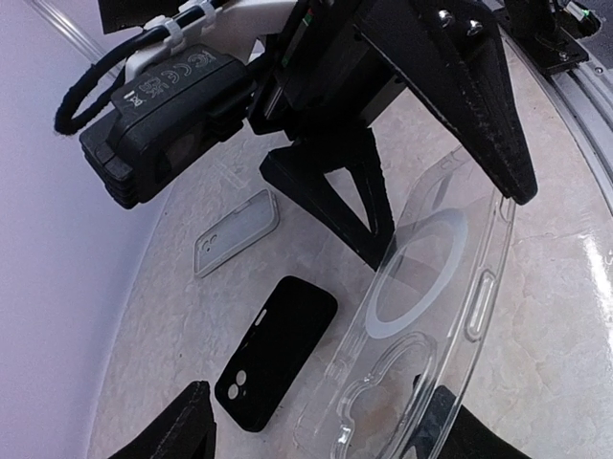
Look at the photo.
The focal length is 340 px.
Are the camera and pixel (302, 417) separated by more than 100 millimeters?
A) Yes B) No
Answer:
A
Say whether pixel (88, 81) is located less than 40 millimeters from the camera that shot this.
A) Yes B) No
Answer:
B
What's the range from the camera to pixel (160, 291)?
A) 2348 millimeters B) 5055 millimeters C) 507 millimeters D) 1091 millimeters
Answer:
C
